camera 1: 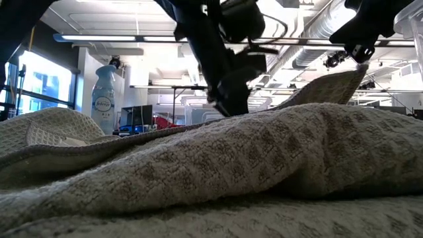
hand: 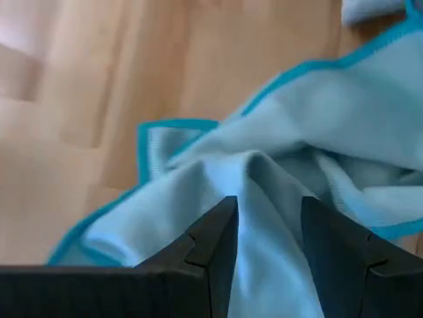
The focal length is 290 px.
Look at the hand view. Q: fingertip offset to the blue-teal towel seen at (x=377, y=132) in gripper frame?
5.3 centimeters right, 2.2 centimeters up and 3.7 centimeters forward
